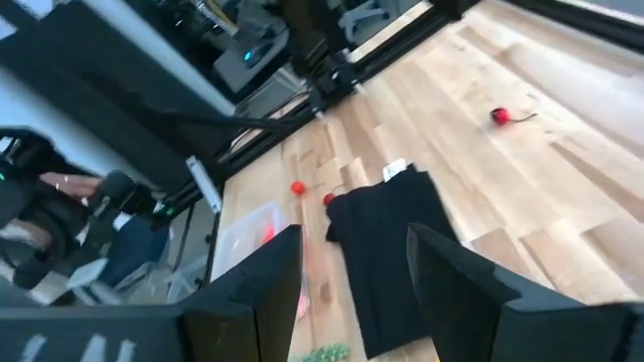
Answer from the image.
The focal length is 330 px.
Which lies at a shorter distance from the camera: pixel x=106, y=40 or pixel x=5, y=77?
pixel x=5, y=77
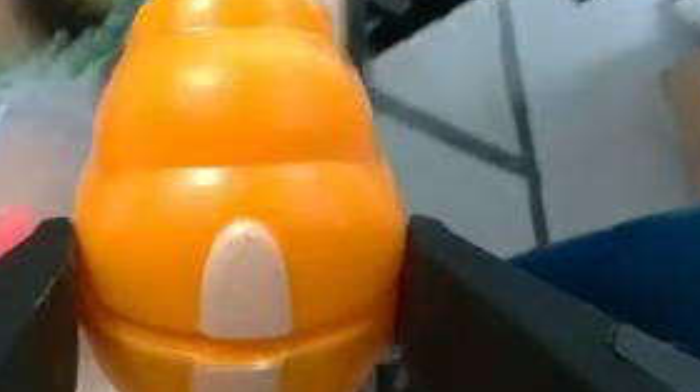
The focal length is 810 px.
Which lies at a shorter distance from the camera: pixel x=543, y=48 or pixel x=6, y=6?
pixel x=6, y=6
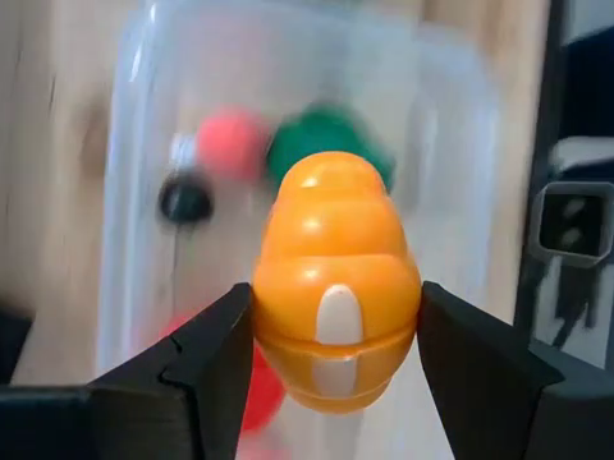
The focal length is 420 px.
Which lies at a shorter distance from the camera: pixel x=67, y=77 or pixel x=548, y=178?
pixel x=67, y=77
